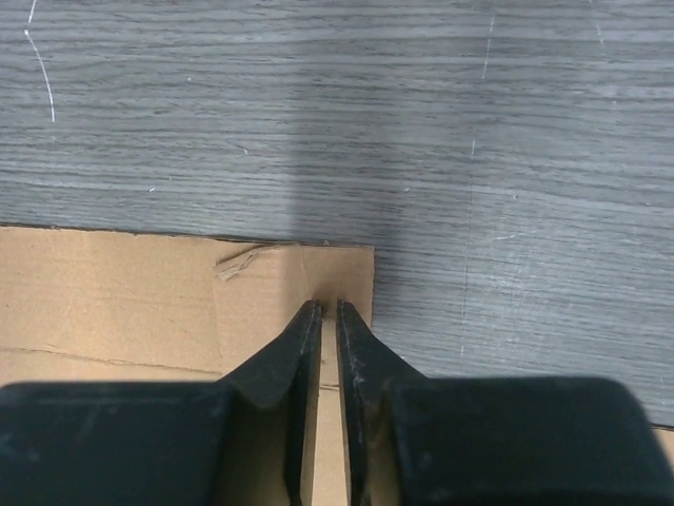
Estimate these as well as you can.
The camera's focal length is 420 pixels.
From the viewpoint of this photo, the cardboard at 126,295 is 0.167 m away.
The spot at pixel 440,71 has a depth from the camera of 0.121 m.
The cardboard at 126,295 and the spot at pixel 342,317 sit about 0.095 m from each other.
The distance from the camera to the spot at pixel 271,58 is 0.128 m.
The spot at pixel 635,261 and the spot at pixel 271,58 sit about 0.132 m from each other.
